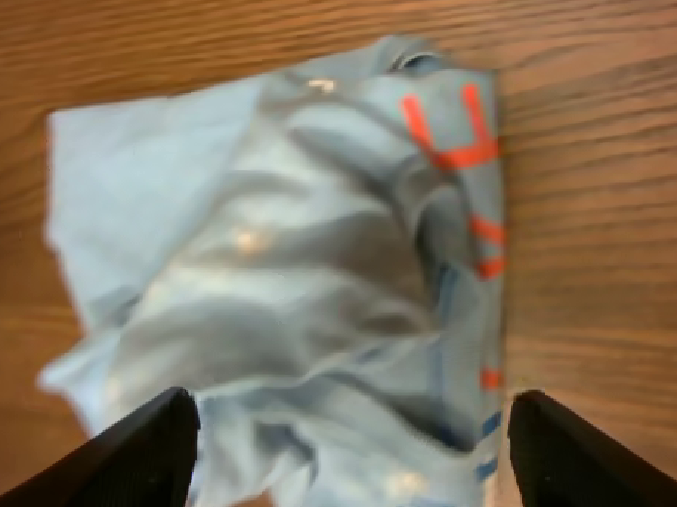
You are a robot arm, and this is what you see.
Measured against the claw, the shirt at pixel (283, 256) lies left.
